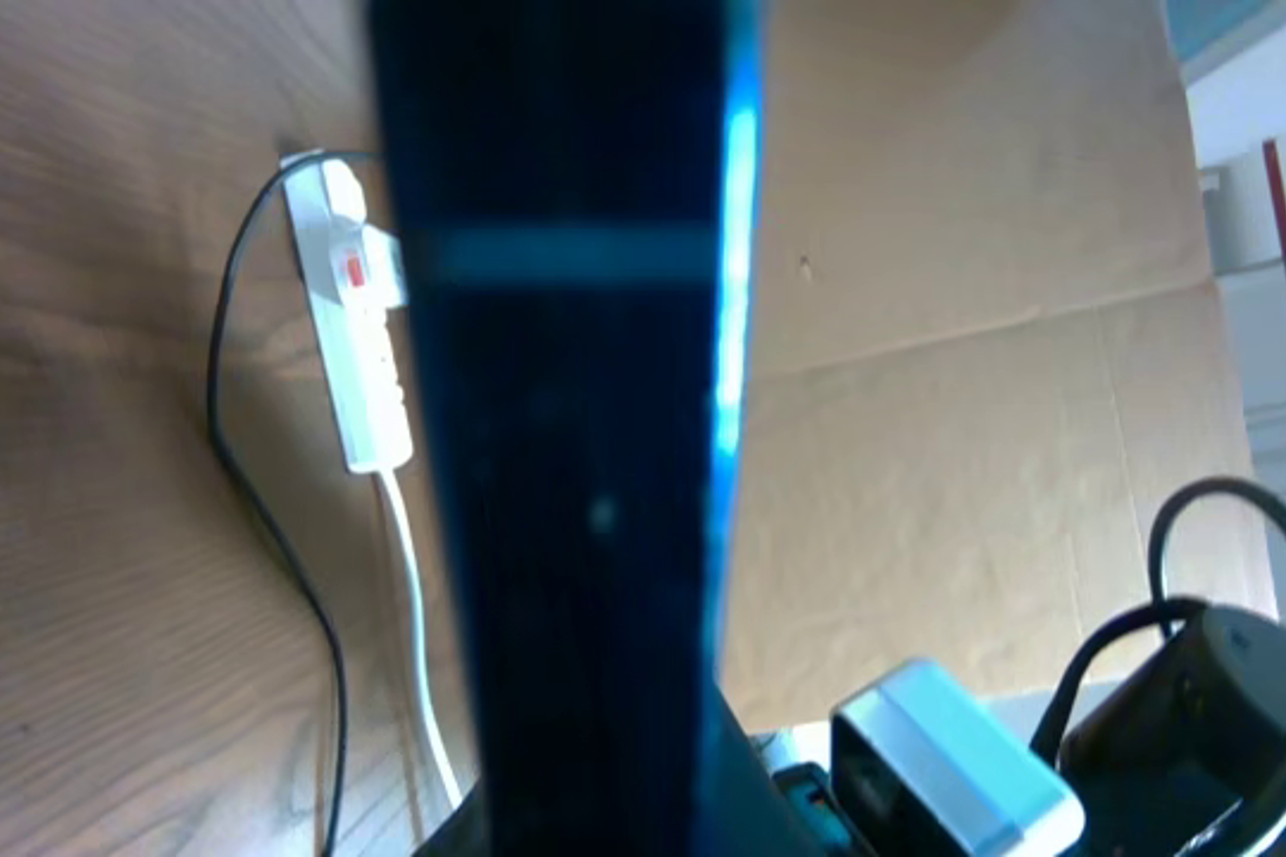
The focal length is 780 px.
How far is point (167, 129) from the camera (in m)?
0.383
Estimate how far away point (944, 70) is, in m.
0.794
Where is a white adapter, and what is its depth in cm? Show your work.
Position in the image: (351, 253)
Opposite edges: (326, 160), (397, 466)
Size in the image = √((397 − 326)² + (466 − 160)²) = 314 px
Actual size ≈ 19.8 cm
Depth = focal length × actual size ÷ size in the image = 780 × 19.8 ÷ 314 = 49.2 cm
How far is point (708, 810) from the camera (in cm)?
6.2
